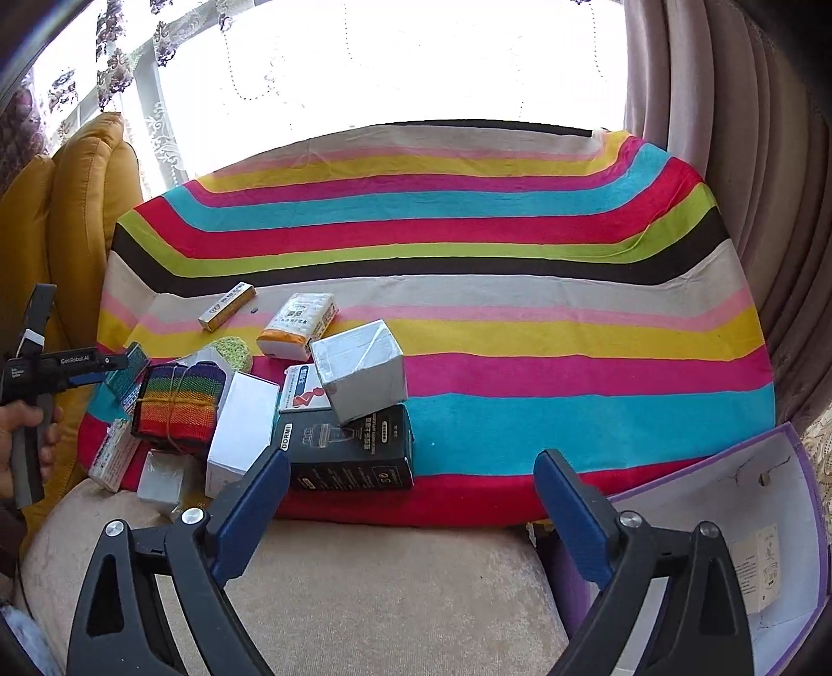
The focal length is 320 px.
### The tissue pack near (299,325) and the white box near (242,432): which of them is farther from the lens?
The tissue pack is the more distant one.

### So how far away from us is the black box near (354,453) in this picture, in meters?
Its depth is about 0.17 meters.

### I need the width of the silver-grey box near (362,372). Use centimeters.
4 centimeters, roughly.

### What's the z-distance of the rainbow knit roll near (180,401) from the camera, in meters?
The camera is 0.16 meters from the rainbow knit roll near (180,401).

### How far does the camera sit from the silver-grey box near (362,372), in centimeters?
16 centimeters or so.

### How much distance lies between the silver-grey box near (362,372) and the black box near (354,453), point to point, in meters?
roughly 0.05 meters

